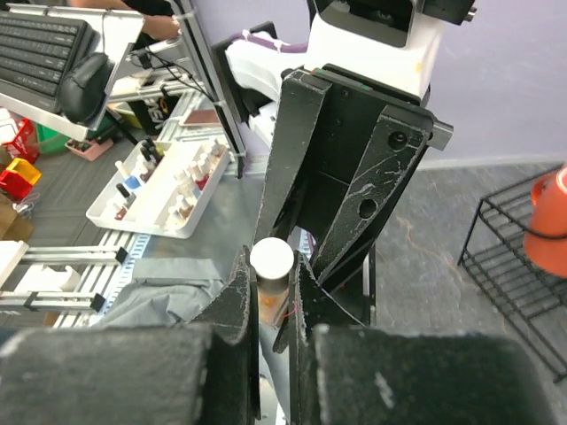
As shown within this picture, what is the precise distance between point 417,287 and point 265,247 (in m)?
0.499

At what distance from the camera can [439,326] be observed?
20.29 inches

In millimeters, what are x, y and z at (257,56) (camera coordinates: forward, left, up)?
(402, 28, 183)

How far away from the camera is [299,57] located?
0.365m

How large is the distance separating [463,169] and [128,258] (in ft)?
2.368

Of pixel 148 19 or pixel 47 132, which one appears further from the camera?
pixel 47 132

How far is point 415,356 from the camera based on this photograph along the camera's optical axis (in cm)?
3.3

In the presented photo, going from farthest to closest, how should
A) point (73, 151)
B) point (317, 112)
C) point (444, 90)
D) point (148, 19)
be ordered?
point (73, 151) > point (444, 90) > point (148, 19) > point (317, 112)

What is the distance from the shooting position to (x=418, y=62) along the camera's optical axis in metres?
0.150

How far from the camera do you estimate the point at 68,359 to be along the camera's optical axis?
0.109 feet

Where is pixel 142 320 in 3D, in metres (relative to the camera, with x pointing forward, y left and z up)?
(0.544, 0.220, -0.170)

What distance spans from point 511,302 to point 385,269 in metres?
0.187

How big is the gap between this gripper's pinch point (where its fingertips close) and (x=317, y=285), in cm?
4.6

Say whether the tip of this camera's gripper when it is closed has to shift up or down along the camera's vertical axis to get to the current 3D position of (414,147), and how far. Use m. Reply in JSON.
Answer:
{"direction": "up", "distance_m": 0.048}

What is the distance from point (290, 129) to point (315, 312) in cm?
10.1

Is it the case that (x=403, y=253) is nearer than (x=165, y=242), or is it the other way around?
(x=403, y=253)

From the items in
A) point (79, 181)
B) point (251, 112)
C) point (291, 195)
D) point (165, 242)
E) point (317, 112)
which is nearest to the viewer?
point (317, 112)

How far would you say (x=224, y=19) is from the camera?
0.615m

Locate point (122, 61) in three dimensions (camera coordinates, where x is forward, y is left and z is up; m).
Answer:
(0.478, 0.222, 0.212)

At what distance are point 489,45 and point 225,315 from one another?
699 mm

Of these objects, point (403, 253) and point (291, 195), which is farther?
point (403, 253)

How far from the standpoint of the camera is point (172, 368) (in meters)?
0.033

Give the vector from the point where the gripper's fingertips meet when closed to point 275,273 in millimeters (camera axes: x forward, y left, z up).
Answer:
(-27, 0, 0)

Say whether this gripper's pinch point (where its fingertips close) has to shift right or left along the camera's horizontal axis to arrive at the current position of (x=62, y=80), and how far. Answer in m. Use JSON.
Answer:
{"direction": "left", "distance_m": 0.318}

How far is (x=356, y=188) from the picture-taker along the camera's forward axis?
158 mm

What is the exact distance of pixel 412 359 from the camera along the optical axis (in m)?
0.033

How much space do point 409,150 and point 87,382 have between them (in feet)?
0.461
